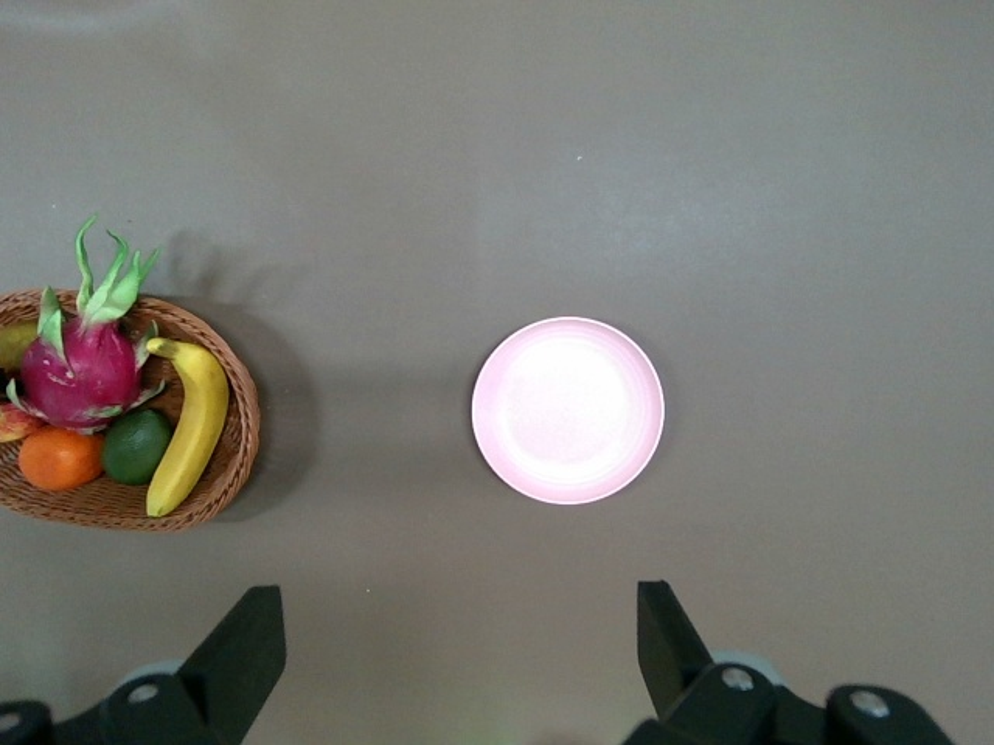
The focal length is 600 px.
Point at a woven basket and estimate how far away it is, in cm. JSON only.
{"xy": [101, 503], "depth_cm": 63.5}
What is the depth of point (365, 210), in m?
0.622
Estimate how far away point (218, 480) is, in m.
0.629
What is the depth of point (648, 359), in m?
0.606
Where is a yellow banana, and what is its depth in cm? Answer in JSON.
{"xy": [202, 373], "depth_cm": 59.1}
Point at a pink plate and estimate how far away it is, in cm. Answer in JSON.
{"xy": [567, 395], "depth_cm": 62.7}
